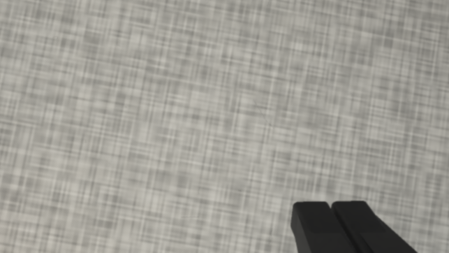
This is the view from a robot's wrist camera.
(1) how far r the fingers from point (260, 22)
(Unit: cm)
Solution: about 17.5 centimetres
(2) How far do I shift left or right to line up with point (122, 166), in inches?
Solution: left by 2.9 inches
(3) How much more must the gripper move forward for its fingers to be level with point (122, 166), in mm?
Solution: about 129 millimetres
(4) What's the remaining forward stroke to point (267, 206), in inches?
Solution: about 4.8 inches
